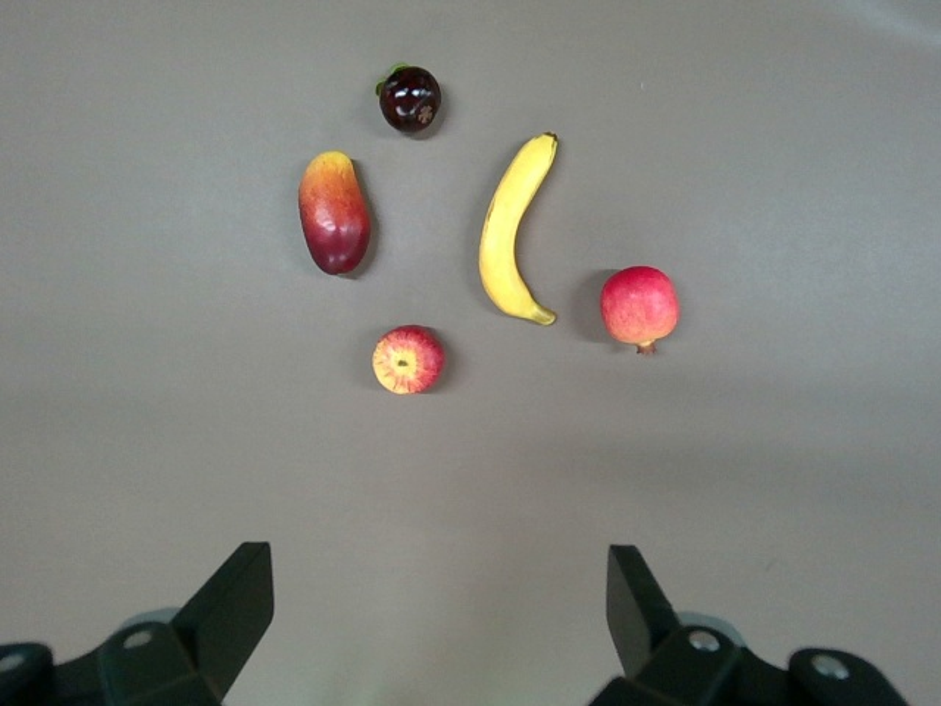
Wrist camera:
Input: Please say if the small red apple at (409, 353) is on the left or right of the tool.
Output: Left.
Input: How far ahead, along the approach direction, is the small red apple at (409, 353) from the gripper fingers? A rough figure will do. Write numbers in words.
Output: Forty centimetres.
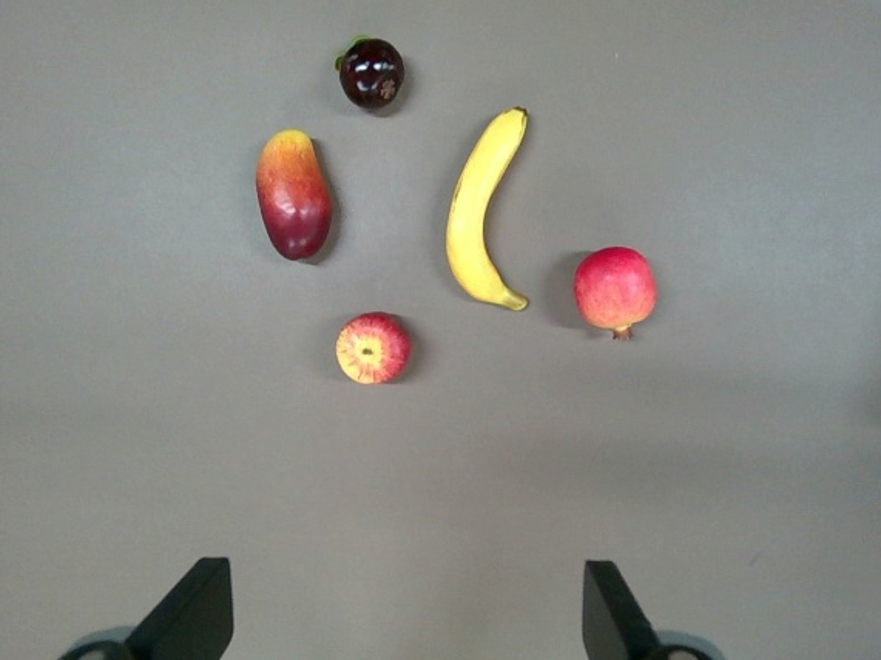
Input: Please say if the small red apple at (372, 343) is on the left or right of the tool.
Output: Left.
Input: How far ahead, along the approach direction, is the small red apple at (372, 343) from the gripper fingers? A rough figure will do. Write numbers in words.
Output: Forty-one centimetres.
